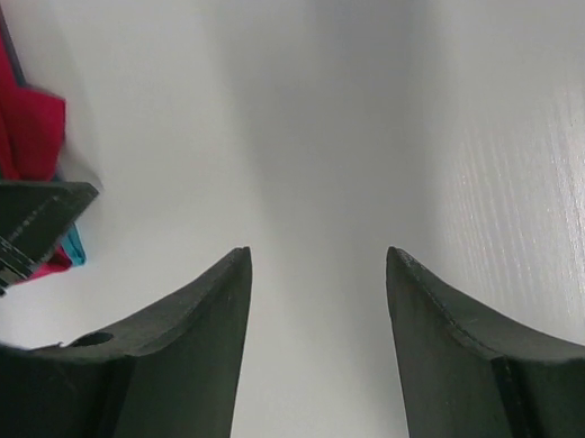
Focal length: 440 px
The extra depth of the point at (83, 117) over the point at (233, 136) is 5.5 centimeters.
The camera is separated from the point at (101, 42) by 33.3 centimeters.
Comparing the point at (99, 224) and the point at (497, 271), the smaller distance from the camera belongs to the point at (497, 271).
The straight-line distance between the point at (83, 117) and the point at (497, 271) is 33.1 centimeters.
